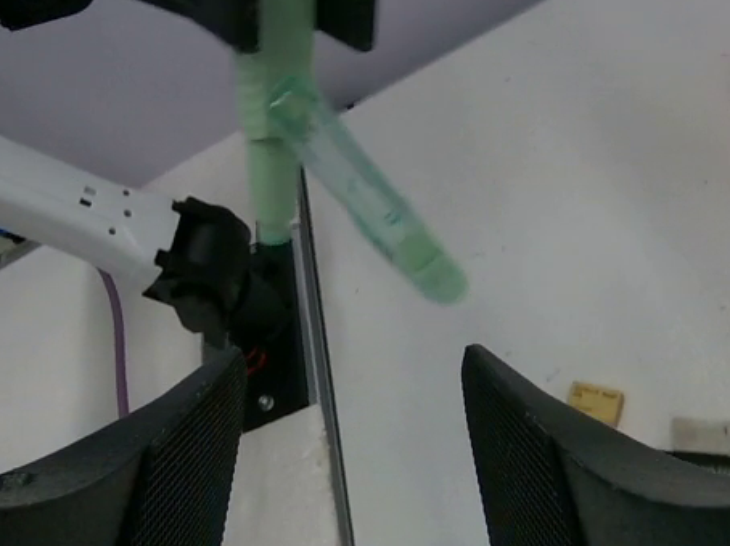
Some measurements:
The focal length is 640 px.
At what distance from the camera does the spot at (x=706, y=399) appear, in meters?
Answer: 0.387 meters
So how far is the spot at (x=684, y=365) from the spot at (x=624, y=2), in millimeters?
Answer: 365 millimeters
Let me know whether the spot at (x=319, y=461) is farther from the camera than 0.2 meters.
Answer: Yes
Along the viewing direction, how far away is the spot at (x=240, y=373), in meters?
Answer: 0.140 meters
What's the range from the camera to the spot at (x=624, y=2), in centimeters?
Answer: 58.7 centimeters
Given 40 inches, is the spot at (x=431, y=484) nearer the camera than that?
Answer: Yes
